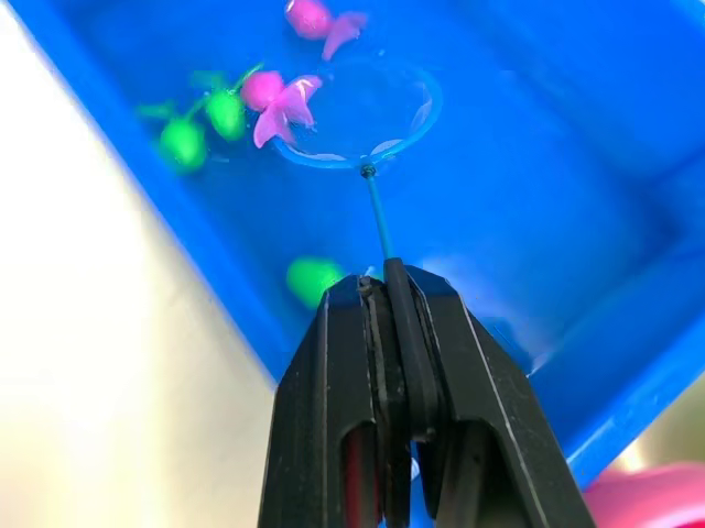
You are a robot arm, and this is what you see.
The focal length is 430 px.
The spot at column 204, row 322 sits 7.1 inches from the camera.
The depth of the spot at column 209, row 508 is 6.4 inches.
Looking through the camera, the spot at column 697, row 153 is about 6.8 inches away.
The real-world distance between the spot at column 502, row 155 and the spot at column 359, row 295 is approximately 5.9 inches.
